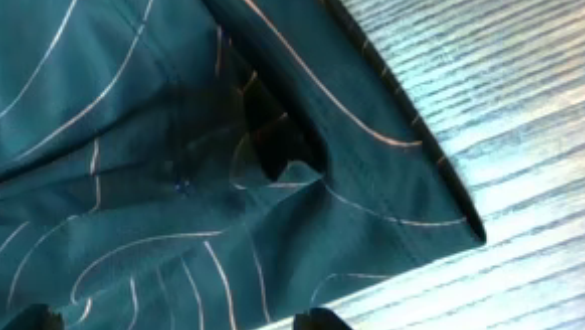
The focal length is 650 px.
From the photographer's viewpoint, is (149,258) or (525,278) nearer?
(149,258)

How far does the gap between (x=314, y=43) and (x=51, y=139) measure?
0.07 m

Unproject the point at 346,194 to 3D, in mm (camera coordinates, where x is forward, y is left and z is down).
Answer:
(181, -14, 7)

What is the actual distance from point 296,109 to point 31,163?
0.07 m

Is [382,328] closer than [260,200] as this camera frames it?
No

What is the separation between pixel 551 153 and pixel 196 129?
0.320 ft

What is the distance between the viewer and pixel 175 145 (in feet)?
0.56

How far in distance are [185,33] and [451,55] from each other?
2.68 inches

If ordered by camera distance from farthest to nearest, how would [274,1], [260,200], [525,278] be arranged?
[525,278] > [260,200] > [274,1]

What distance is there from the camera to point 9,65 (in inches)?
5.99

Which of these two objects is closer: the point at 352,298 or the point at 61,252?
the point at 61,252

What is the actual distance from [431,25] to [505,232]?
0.234 ft

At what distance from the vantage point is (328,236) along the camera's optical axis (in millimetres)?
189

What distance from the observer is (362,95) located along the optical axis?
170 millimetres

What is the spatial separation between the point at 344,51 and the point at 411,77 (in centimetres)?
2.2

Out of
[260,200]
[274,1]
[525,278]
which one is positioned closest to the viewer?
[274,1]

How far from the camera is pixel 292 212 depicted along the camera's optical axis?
188 millimetres

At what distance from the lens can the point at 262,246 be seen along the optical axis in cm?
19.7

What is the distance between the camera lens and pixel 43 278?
19.3cm

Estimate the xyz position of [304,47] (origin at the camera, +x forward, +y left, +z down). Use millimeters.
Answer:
(162, -3, -29)

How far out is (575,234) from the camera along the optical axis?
20.9cm

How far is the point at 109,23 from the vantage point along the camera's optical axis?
6.02 inches

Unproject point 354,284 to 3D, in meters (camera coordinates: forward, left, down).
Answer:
(0.199, -0.017, 0.034)
